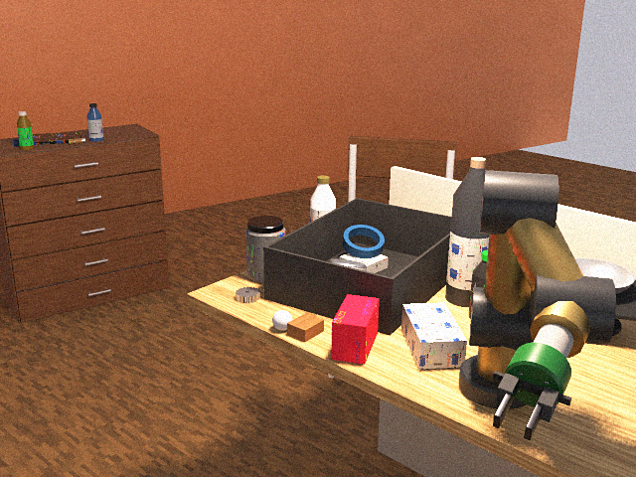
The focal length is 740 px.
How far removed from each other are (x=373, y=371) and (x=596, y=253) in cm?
71.9

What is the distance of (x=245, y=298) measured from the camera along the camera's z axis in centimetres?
156.5

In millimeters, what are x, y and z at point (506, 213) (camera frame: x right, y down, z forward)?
(279, -38, 1098)

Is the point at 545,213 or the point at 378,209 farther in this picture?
the point at 378,209

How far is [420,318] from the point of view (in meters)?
1.39

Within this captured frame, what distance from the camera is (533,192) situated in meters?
1.09

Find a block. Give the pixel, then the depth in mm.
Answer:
[305, 327], 1417 mm

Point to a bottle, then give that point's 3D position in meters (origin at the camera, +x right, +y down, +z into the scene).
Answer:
[466,235], at (0.302, -0.007, 1.508)

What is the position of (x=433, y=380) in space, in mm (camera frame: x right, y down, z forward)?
(202, 247, 1295)

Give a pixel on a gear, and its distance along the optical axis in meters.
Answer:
[247,295], 1.570 meters

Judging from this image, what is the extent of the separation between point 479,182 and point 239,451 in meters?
1.36

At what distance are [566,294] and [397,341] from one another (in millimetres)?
440

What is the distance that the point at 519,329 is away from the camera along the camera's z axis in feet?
3.84

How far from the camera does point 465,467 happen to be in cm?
218.4

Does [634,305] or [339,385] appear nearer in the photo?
[634,305]

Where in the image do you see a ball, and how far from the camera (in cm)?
(281, 319), 143.7 cm

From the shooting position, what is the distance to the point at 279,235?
1630 mm

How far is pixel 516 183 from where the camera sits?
3.620 feet

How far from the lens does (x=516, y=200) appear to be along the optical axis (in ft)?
3.59

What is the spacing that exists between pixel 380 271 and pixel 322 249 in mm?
146

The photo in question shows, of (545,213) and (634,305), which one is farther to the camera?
(634,305)
